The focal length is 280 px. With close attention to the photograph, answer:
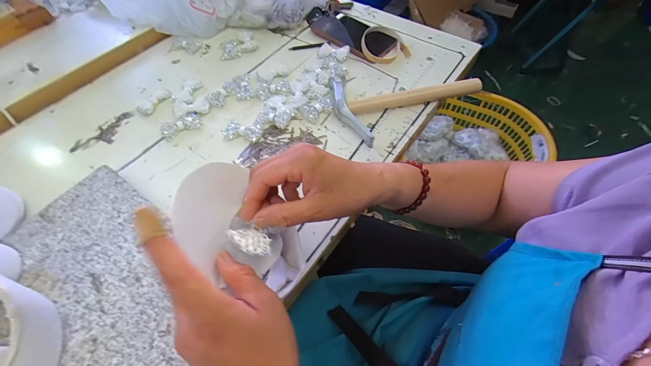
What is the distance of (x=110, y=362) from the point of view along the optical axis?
26.3 cm

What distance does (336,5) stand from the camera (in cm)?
59.9

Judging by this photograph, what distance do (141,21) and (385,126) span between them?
508mm

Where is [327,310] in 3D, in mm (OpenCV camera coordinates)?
(4, 220, 487)

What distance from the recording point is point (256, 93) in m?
0.472

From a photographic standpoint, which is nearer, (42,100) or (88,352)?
(88,352)

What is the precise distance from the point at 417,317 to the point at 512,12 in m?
2.269

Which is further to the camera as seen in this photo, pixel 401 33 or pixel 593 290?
pixel 401 33

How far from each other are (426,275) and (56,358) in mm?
451

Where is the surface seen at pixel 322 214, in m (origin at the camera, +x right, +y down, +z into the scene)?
(-0.002, 0.027, 0.238)

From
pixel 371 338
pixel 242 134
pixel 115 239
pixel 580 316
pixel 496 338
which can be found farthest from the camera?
pixel 242 134

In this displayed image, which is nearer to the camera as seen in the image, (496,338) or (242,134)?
(496,338)

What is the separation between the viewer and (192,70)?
0.508m

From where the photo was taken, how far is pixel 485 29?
1708 mm

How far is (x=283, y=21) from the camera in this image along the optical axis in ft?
1.793

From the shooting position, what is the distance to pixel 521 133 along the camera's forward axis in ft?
3.619

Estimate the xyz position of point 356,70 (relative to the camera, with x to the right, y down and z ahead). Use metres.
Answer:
(0.056, -0.201, 0.502)

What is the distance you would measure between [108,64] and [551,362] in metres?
0.737

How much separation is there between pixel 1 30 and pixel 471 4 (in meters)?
2.348

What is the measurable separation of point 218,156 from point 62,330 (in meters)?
0.251

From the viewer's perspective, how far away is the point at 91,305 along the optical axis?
0.951 feet

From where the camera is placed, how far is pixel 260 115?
445mm

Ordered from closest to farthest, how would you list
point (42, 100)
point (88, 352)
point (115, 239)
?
point (88, 352)
point (115, 239)
point (42, 100)
